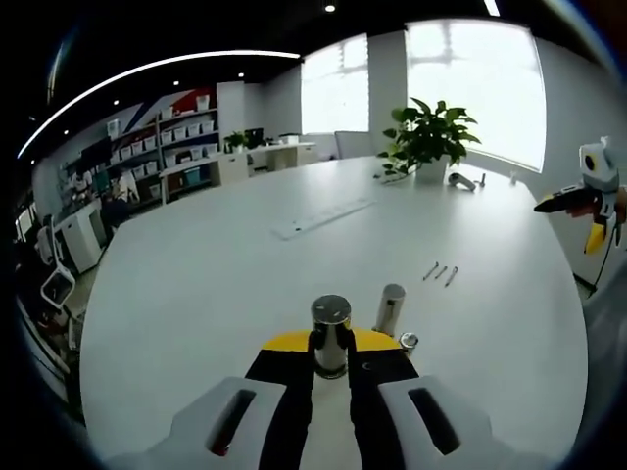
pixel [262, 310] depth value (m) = 0.228
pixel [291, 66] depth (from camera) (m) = 3.437
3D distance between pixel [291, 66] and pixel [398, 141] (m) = 4.612
